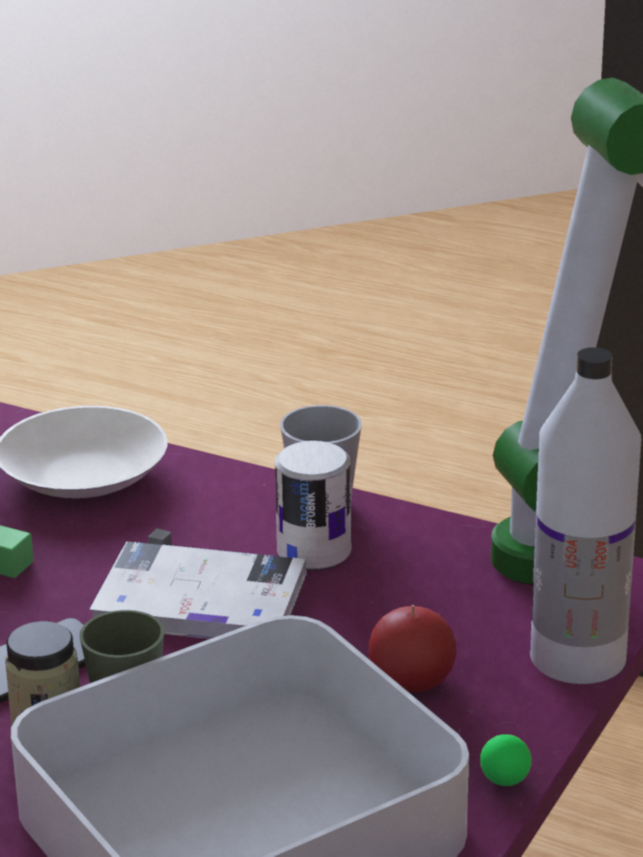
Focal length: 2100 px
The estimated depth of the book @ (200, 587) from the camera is 2.01 meters.
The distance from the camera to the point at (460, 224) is 5.15 meters.
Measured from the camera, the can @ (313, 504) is 2.03 meters away.
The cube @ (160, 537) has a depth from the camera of 2.10 meters.
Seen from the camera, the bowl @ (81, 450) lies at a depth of 2.29 meters.
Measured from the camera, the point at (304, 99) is 4.98 meters away.
